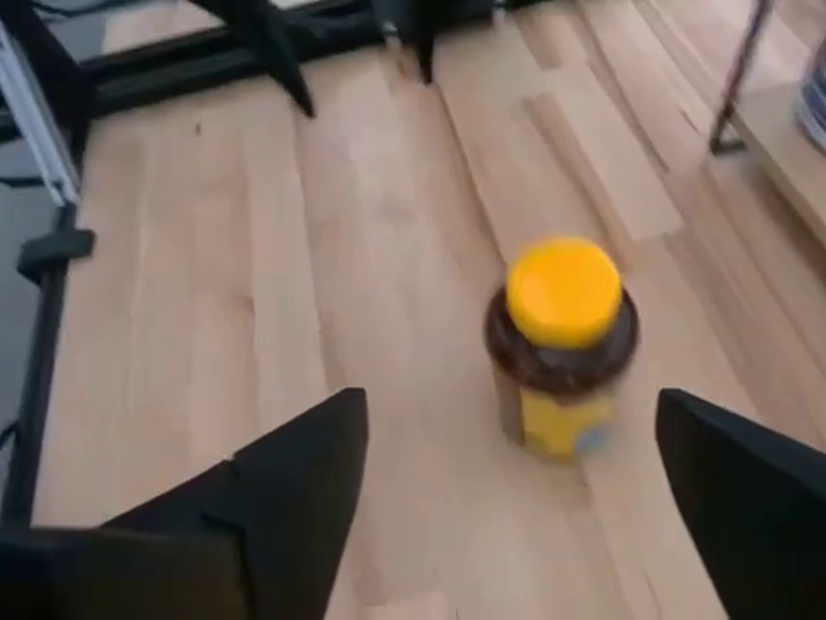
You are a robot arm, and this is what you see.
Input: Turning the camera which way, right or left, would fail to move the yellow-capped amber bottle at pixel x=563, y=312 toward the centre of the frame?
Output: left
Input: Of left or right, which half of the picture contains the yellow-capped amber bottle at pixel x=563, y=312?
Output: right
